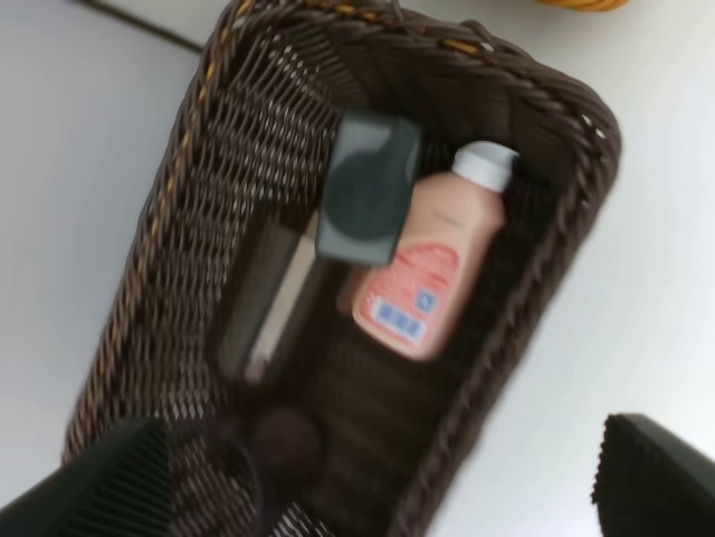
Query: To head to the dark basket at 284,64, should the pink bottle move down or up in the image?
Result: up
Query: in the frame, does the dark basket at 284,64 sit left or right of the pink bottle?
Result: left
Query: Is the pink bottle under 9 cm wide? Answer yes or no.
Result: yes
